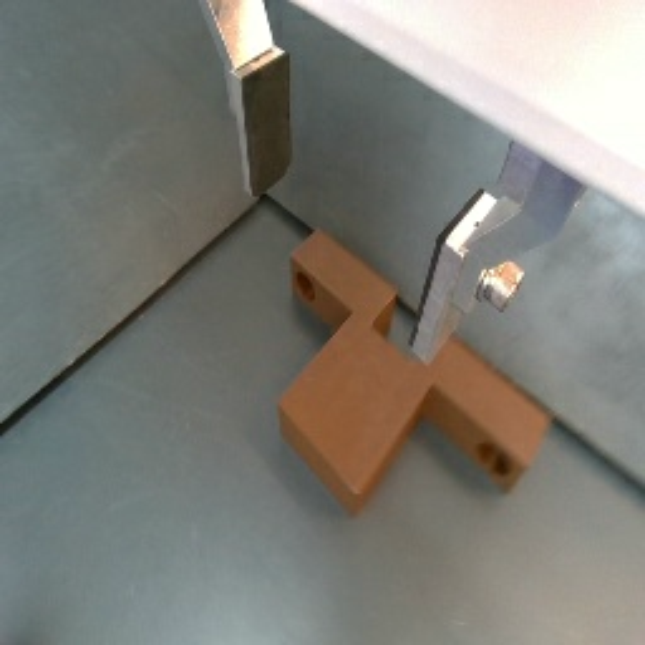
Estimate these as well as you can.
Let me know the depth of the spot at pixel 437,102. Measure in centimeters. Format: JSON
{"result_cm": 28.5}
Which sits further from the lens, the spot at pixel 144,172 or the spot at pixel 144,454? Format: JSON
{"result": "spot at pixel 144,172"}
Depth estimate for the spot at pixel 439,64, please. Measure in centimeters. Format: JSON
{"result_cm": 7.1}
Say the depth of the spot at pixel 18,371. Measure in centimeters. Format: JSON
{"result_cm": 25.0}
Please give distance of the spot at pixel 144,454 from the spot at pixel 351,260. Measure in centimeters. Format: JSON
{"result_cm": 16.6}
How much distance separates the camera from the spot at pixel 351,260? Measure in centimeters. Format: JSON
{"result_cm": 28.1}
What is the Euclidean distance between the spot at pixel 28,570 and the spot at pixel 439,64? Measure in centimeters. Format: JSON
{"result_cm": 26.3}
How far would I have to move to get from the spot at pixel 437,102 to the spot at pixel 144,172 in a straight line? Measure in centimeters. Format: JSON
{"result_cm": 21.9}
